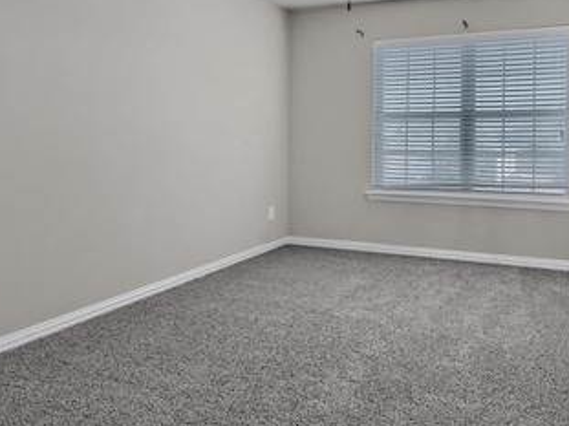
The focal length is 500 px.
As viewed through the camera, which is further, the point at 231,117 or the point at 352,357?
the point at 231,117

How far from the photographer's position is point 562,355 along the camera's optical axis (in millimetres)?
2353

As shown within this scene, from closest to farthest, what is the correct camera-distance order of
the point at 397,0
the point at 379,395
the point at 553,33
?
the point at 379,395 → the point at 553,33 → the point at 397,0

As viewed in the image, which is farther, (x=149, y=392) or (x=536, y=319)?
(x=536, y=319)

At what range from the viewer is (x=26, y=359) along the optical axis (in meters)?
2.82

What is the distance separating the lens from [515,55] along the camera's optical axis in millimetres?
3712

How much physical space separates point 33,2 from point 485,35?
3.16 m

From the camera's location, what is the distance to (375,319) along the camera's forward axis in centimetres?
302

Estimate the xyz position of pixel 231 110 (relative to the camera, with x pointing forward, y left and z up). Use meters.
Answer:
(4.23, 0.41, 0.87)

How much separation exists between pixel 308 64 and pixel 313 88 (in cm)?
24

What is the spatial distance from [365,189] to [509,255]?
1412 millimetres

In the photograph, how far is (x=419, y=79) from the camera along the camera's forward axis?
166 inches

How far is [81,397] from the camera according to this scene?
93.5 inches

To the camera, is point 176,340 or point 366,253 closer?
point 176,340

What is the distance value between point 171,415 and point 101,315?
1401 mm

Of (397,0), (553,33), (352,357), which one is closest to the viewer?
(352,357)

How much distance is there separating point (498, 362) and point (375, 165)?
247 cm

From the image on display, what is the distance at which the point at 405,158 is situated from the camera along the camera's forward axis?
173 inches

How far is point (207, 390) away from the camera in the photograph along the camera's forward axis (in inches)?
92.0

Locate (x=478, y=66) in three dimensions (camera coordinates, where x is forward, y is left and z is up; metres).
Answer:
(3.90, -1.65, 1.24)

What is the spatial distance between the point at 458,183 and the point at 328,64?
1665 mm

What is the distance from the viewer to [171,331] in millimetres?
3040

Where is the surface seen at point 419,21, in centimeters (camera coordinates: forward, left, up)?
(411, -120, 171)
